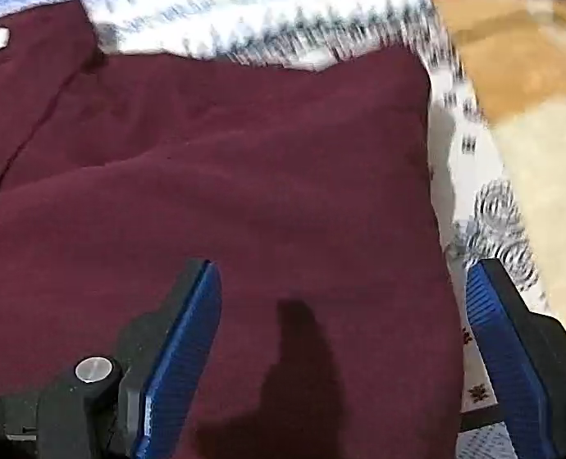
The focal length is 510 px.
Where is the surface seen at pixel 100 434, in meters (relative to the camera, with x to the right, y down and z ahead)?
(-0.028, 0.032, 0.070)

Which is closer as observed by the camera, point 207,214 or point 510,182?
point 207,214

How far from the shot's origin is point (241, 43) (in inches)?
10.25

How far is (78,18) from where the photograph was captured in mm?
266

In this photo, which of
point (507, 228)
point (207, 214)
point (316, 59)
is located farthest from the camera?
point (316, 59)

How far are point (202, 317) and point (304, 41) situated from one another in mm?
190

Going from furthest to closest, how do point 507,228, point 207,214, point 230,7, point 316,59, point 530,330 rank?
point 230,7 → point 316,59 → point 507,228 → point 207,214 → point 530,330

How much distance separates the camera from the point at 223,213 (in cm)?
15.7

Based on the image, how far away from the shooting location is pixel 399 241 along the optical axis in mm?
150

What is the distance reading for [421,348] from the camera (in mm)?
137

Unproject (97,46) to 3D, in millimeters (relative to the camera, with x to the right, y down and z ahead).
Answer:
(-113, -104, 272)

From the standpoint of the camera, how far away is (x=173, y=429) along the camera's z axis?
0.081m

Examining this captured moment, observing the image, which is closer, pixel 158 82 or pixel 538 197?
pixel 538 197

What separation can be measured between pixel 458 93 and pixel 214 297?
0.160 meters

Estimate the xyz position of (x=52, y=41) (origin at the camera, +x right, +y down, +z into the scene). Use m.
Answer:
(-0.140, -0.105, 0.261)

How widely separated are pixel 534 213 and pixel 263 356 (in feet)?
0.391

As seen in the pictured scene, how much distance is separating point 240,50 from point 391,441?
0.208 m

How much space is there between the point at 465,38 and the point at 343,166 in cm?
12.9

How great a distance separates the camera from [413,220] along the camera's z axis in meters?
0.152

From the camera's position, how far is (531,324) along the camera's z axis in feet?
0.276

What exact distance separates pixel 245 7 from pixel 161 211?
0.566 feet

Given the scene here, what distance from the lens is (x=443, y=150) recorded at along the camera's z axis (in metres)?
0.204

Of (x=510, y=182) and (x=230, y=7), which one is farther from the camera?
(x=230, y=7)
